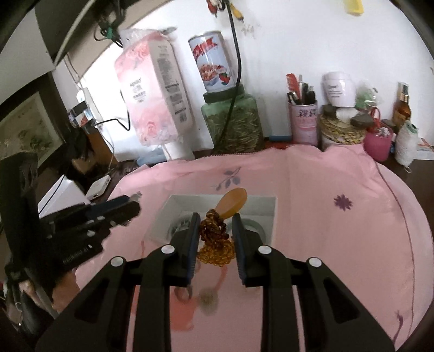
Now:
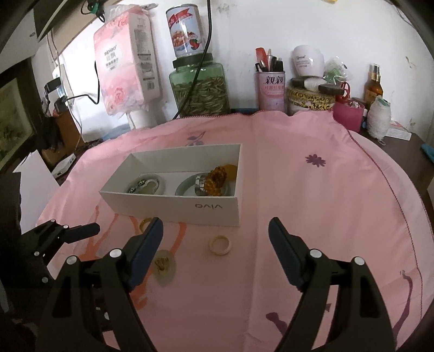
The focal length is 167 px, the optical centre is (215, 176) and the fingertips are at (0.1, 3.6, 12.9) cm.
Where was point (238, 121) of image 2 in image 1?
[272, 156]
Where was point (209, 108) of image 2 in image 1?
[244, 143]
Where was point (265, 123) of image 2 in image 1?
[298, 159]
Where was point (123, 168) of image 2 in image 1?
[166, 208]
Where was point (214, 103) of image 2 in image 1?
[249, 138]
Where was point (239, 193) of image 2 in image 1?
[274, 238]
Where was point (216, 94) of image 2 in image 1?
[250, 129]
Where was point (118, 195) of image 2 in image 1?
[163, 233]
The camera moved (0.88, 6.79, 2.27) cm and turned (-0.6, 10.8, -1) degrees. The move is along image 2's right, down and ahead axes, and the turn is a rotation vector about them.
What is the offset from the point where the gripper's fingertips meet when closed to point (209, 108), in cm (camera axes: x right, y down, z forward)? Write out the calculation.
Match in image 1: (244, 143)
Lens distortion: too large to triangulate
Depth: about 32.1 cm
Right of the camera: about -1.3 cm
Down from the camera: about -14.0 cm
Offset = (right, down, depth) - fingertips = (-1.3, -14.0, 32.1) - (0.1, 3.6, 12.9) = (-1.4, -17.6, 19.2) cm
Between the fingers? no
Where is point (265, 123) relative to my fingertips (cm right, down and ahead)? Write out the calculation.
Match in image 1: (298, 159)
Lens distortion: small
With the camera's turn undone = (298, 159) rotated by (0.6, -10.8, 1) degrees = (262, 160)
Shift in y = 160 - 123 = 37 px
Pixels from centre = 160 - 176 = -16 px
Depth = (focal length * move down - pixels from centre * move ahead) / shift = (167 * 6.79 - (-16) * 2.27) / 37 = (1133.93 - (-36.32)) / 37 = 1170.25 / 37 = 31.6 cm
Right of the camera: about 10.2 cm
Down from the camera: about -10.9 cm
Offset = (right, down, depth) - fingertips = (10.2, -10.9, 31.6) - (0.1, 3.6, 12.9) = (10.1, -14.5, 18.7) cm
Between the fingers? no
